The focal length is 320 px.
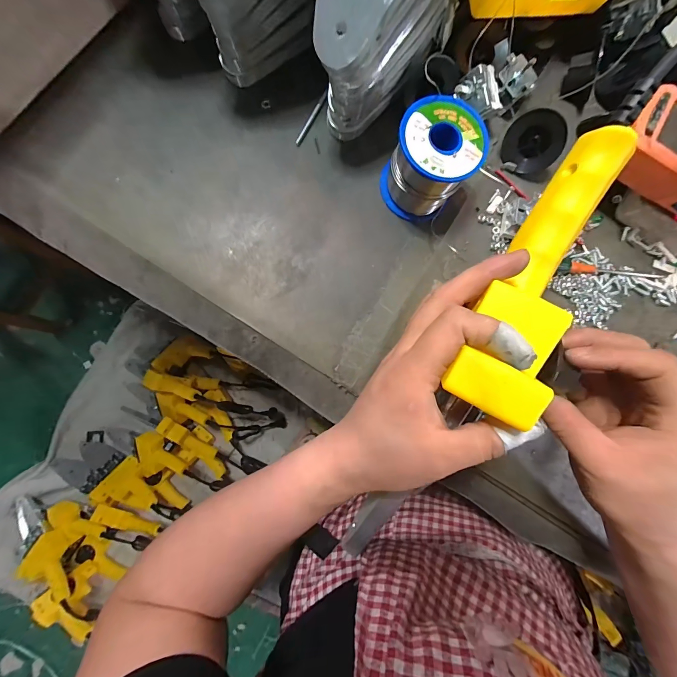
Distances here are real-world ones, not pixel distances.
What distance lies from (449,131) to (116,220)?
0.268 m

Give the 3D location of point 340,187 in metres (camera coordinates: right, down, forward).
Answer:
(0.002, -0.133, 0.278)

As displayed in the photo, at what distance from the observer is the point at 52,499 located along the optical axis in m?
0.879

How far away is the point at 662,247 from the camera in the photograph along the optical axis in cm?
29.7

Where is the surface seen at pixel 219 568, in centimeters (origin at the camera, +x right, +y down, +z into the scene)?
(-7.9, 15.2, 20.9)

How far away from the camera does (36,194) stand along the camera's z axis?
10.08 inches

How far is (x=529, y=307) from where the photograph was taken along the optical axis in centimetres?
16.4

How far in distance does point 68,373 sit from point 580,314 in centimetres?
131.3

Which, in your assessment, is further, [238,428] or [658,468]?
[238,428]

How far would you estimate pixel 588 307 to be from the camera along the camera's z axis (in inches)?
11.42

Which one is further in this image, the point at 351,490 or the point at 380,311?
the point at 380,311

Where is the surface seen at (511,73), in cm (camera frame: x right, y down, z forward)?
(15.4, -23.6, 28.2)

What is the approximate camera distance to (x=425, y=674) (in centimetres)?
15.6

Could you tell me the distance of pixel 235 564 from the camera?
208mm

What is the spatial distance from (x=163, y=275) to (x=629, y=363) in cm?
32.0

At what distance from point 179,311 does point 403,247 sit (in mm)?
206

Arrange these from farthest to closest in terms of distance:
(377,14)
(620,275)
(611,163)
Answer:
(620,275)
(377,14)
(611,163)

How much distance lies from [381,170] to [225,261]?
0.160 m

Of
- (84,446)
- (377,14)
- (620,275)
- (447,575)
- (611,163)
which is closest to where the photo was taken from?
(611,163)

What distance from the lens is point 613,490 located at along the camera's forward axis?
0.591 ft

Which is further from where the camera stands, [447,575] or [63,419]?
[63,419]

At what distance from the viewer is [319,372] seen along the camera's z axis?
26.4 cm

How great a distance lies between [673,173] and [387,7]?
0.807ft
